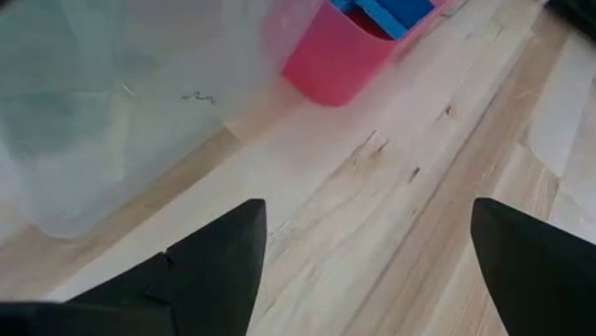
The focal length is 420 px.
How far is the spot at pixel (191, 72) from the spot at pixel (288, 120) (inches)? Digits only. 4.2
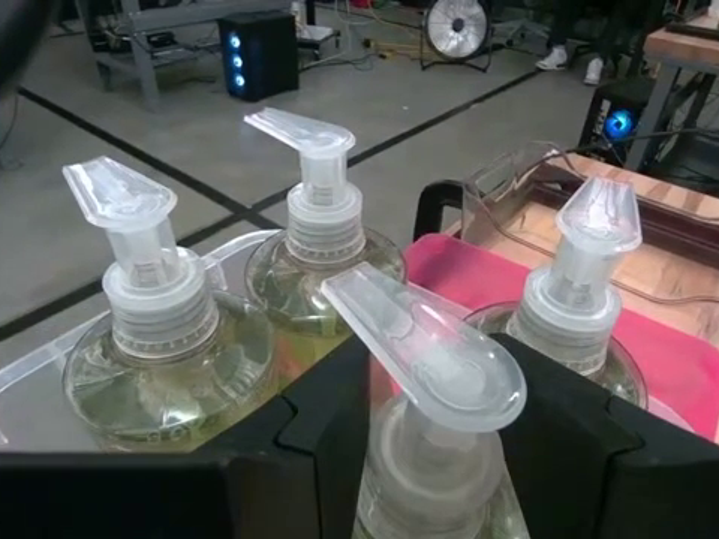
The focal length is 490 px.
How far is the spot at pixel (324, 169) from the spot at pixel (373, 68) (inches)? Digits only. 162.3
